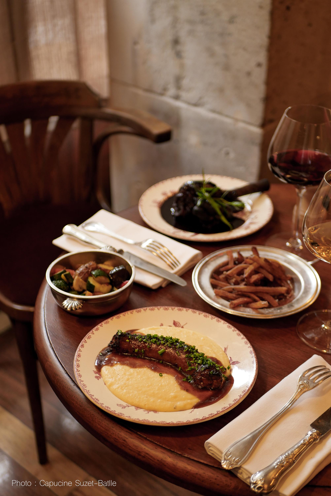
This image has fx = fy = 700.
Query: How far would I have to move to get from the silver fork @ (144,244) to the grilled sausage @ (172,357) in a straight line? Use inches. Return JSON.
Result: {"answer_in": 12.1}
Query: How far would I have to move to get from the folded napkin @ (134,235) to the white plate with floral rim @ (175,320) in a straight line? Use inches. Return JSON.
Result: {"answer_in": 10.1}
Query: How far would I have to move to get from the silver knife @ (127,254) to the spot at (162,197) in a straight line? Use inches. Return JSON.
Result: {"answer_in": 9.5}
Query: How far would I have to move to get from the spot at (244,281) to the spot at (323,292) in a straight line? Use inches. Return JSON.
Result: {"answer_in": 5.3}
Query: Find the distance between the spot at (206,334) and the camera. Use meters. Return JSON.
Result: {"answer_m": 1.011}
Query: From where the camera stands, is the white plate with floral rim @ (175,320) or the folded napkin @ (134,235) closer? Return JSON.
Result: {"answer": "white plate with floral rim"}
